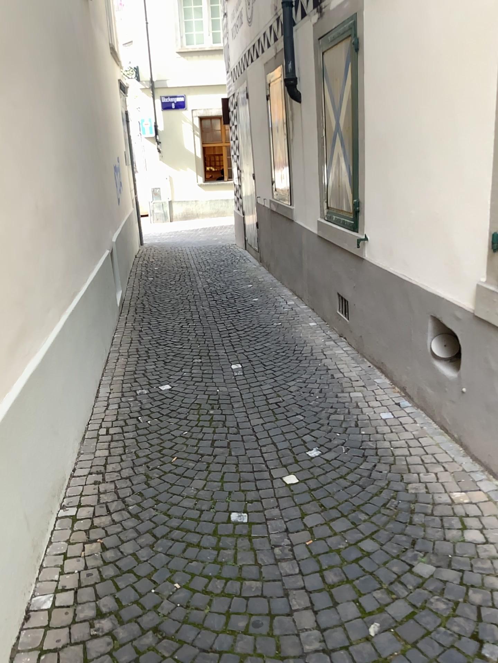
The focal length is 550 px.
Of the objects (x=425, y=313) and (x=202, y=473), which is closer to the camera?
(x=202, y=473)

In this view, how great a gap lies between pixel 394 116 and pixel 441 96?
24.0 inches

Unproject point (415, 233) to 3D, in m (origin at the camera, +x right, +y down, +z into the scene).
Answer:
(0.99, -0.54, 3.27)

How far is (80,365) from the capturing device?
11.3 feet

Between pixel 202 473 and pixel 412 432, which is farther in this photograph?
pixel 412 432

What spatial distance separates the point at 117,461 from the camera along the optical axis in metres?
3.05

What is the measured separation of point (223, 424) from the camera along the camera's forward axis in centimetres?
351

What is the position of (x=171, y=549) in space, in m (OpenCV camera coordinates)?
(-0.33, 0.96, 2.35)

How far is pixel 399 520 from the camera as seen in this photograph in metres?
2.44

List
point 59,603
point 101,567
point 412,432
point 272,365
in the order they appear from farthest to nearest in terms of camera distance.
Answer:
point 272,365 → point 412,432 → point 101,567 → point 59,603

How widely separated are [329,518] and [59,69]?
3.34m

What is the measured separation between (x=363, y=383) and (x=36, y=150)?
259 cm

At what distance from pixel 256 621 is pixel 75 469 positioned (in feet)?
4.57

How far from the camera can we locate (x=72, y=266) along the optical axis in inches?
139

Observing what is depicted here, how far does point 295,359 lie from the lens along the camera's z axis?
4.53m

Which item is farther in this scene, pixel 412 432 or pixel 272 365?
pixel 272 365

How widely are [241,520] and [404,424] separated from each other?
1265 mm

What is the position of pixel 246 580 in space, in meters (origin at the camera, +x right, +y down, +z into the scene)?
(-0.01, 1.01, 2.16)

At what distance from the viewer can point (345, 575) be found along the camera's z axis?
7.08 feet

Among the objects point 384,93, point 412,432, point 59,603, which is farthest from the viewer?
point 384,93

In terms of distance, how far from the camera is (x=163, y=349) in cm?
486

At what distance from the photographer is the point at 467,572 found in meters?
2.10

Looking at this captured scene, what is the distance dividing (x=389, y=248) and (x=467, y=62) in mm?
1369
